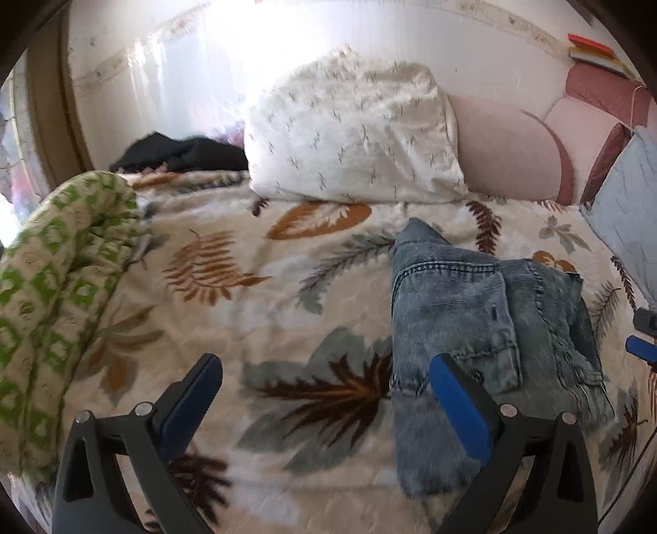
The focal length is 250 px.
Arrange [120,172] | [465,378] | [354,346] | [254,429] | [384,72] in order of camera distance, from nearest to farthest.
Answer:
1. [465,378]
2. [254,429]
3. [354,346]
4. [384,72]
5. [120,172]

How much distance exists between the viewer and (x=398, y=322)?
0.186 meters

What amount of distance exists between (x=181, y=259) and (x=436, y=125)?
488mm

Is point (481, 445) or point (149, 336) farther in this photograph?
point (149, 336)

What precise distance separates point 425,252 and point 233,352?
7.62 inches

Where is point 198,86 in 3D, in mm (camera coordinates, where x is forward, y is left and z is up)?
(549, 401, 624)

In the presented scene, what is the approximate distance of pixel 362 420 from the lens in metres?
0.170

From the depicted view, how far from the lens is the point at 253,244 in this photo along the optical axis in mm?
328

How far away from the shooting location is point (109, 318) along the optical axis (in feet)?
0.775

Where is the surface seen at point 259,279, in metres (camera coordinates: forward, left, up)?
(0.280, 0.073, 0.003)

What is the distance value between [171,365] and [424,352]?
0.725 ft

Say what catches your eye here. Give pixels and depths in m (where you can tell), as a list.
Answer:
- green-and-cream rolled quilt [53, 288]
- pink headboard [509, 152]: 0.390 m
- leaf-print blanket [288, 296]: 0.262 m
- pale blue cushion [628, 222]
- white patterned pillow [353, 132]: 0.336 m

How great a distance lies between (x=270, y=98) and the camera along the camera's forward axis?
364mm

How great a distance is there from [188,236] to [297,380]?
0.964ft

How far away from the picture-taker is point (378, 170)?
362mm

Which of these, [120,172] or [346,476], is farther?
[120,172]

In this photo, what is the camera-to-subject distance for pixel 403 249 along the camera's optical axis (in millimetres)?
223

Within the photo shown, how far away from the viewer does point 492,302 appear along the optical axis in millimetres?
159
